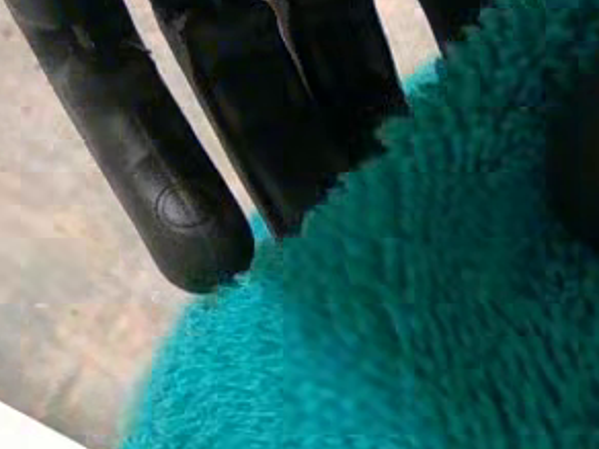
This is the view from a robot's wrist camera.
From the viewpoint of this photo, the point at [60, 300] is 0.48 m away.
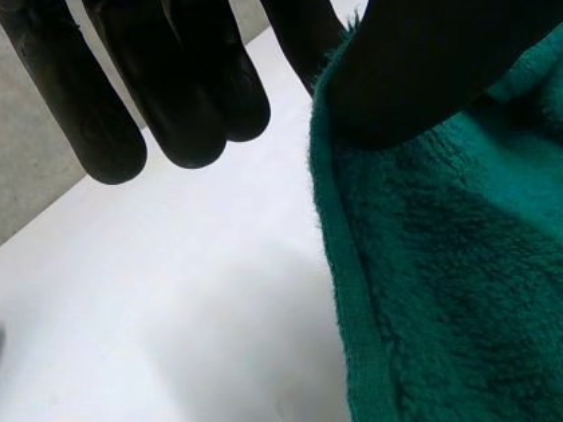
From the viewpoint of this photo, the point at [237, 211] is 0.36 m away.
